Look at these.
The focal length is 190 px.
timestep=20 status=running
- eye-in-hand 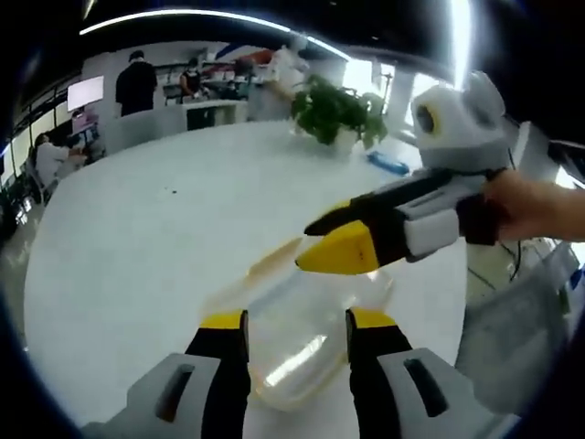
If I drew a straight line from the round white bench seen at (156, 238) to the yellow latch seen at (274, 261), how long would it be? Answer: Just about 19.8 centimetres.
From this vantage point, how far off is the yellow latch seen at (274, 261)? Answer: I'd estimate 26.1 centimetres.
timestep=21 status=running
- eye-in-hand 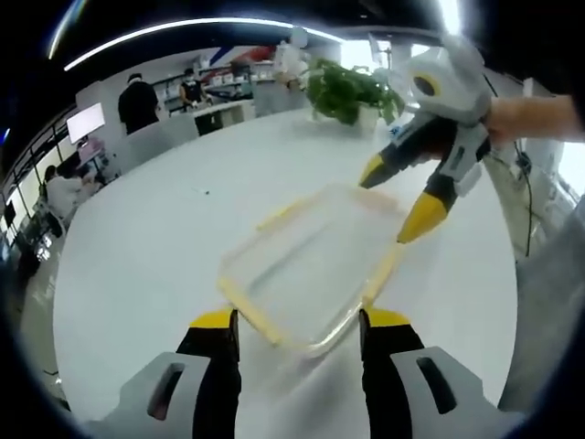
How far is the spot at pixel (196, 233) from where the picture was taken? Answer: It's roughly 26.9 centimetres from the lens.
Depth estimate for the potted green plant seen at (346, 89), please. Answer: 51.1 centimetres, roughly.
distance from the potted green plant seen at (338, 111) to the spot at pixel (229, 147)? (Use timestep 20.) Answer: My estimate is 39.0 centimetres.
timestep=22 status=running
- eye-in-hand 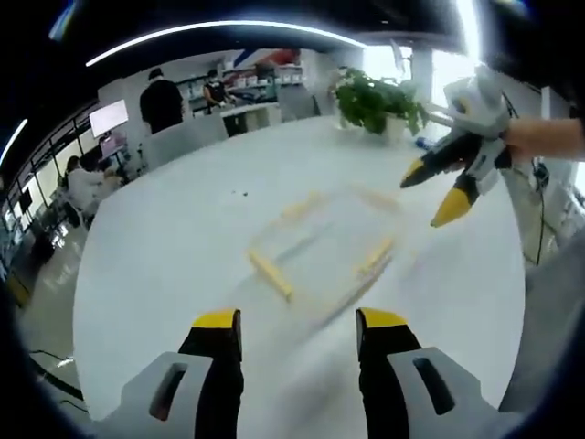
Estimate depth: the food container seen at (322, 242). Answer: 27.8 centimetres.
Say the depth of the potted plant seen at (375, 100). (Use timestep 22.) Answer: Roughly 52.1 centimetres from the viewpoint.
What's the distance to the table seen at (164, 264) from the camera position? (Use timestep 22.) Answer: Its depth is about 25.7 centimetres.
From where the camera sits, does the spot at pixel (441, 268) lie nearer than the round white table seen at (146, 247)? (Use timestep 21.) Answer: yes
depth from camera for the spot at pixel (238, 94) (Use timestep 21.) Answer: That's 364.1 centimetres.
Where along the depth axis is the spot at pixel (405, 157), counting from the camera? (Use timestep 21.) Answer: Roughly 18.2 centimetres.
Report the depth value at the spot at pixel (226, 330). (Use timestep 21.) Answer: About 7.8 centimetres.
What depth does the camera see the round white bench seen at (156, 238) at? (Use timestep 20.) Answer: It's about 24.9 centimetres away.
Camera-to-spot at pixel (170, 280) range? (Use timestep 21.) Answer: Close to 20.3 centimetres.
